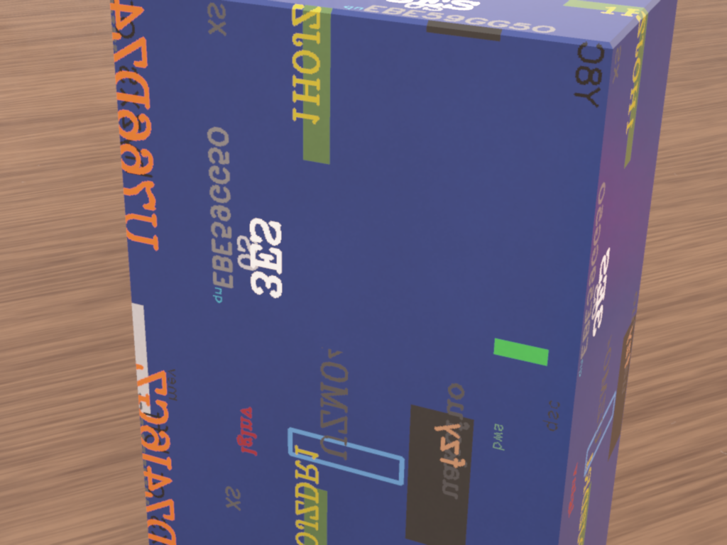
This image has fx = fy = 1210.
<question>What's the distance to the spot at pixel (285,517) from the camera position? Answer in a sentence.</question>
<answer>The picture puts the spot at pixel (285,517) at a depth of 0.256 m.</answer>
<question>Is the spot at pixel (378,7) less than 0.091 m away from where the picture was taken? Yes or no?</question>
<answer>No</answer>
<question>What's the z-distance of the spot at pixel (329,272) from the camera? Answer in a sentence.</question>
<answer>The distance between the camera and the spot at pixel (329,272) comes out to 0.227 m.</answer>
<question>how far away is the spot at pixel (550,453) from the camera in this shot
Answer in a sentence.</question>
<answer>The spot at pixel (550,453) has a depth from the camera of 0.223 m.</answer>
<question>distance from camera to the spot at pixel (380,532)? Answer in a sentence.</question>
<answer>Along the camera's viewing axis, the spot at pixel (380,532) is 0.247 m out.</answer>
